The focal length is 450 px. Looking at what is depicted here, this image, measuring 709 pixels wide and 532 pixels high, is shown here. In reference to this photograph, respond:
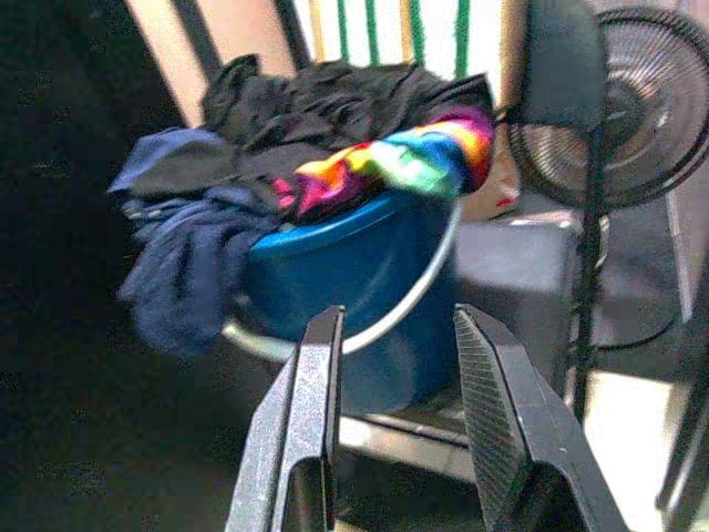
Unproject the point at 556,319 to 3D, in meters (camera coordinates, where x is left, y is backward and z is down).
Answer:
(-0.273, -0.605, 0.080)

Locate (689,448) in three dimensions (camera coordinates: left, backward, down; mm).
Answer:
(-398, -533, 223)

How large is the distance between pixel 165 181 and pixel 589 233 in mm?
580

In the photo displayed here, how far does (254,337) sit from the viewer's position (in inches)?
14.43

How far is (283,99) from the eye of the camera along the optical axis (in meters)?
0.502

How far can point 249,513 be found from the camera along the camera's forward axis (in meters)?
0.061

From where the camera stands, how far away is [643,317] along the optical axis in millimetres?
948

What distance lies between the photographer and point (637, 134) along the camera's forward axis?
2.312 feet

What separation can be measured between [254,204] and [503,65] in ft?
1.022

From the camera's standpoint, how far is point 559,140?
0.685 metres

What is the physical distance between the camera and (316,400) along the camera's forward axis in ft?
0.243

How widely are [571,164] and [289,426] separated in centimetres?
74.1

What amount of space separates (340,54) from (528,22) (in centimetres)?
21.6

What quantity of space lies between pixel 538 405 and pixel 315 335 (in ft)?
0.139

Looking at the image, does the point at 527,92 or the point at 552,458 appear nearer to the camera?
the point at 552,458

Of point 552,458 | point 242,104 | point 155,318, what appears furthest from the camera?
point 242,104

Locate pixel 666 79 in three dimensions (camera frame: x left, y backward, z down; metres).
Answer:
(-0.452, -0.649, -0.263)

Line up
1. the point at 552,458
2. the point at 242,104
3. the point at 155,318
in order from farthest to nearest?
1. the point at 242,104
2. the point at 155,318
3. the point at 552,458

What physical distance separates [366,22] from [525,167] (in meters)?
0.374

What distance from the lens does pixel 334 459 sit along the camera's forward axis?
0.069 m

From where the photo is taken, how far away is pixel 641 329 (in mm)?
924

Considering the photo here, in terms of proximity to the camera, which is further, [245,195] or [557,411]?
[245,195]
